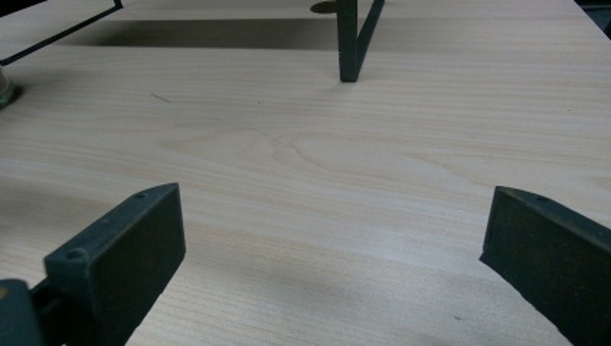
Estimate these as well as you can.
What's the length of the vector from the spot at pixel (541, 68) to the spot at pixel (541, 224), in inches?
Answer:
12.8 in
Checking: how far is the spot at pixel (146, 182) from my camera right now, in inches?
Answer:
10.4 in
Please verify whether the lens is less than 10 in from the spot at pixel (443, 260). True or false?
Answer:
true
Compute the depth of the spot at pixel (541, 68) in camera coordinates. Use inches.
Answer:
12.5 in
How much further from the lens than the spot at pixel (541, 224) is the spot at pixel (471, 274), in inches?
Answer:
3.7 in
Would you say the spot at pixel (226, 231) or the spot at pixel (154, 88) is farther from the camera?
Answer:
the spot at pixel (154, 88)
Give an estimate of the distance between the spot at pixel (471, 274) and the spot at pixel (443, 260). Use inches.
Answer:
0.6 in
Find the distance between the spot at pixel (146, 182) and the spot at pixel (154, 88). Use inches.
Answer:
7.1 in
